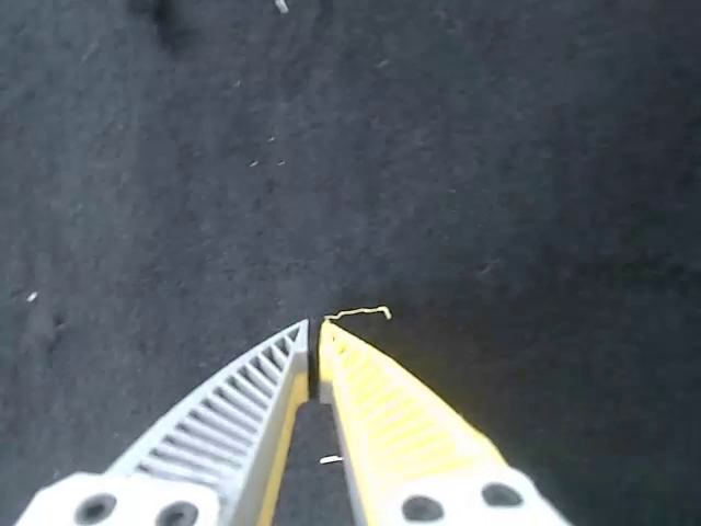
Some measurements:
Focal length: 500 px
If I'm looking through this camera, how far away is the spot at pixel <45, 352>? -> 15.1 centimeters
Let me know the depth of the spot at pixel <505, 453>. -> 12.6 centimeters
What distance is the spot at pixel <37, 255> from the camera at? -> 15.4 centimeters
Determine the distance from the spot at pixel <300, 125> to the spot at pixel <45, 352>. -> 10.3 centimeters
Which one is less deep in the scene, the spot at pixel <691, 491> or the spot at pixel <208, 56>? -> The spot at pixel <691, 491>
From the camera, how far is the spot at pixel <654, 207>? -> 12.3 centimeters
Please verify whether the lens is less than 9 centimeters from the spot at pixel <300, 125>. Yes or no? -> No
